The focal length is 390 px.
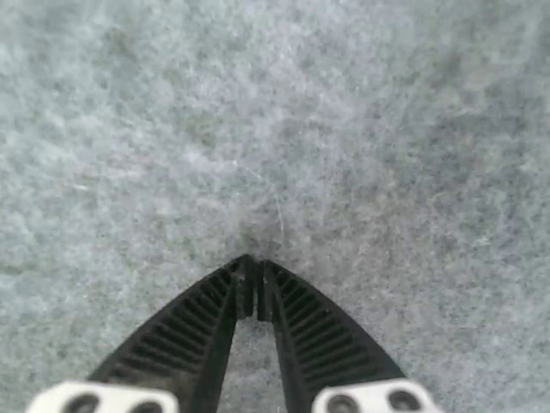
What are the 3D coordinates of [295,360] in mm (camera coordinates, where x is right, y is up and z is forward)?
(3, -34, 85)

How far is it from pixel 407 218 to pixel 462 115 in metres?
0.033

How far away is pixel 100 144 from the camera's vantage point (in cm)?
10.5

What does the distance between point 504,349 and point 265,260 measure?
9.1 cm

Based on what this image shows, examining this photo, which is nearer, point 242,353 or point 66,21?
point 66,21

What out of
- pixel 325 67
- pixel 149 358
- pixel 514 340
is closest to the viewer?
pixel 149 358

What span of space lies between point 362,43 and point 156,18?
54 millimetres

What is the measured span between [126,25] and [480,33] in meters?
0.093

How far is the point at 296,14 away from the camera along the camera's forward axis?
101 mm

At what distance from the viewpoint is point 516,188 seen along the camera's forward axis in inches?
4.68

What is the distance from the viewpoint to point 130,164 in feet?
0.351

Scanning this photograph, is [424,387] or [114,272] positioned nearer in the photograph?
[114,272]

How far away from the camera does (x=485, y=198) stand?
0.119 meters

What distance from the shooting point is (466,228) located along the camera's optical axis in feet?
0.397

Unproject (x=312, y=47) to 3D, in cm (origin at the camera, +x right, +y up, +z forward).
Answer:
(0.8, 4.2, 10.4)

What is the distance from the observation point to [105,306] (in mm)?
118

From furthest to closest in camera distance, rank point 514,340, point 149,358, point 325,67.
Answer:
point 514,340 > point 325,67 > point 149,358

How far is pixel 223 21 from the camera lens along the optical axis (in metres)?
0.100

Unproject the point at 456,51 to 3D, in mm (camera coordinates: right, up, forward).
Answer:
(47, 43, 106)

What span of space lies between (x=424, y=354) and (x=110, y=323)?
4.05 inches

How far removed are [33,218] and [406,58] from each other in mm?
112

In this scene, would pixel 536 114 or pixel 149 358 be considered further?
pixel 536 114

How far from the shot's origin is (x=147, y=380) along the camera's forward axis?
3.07 inches
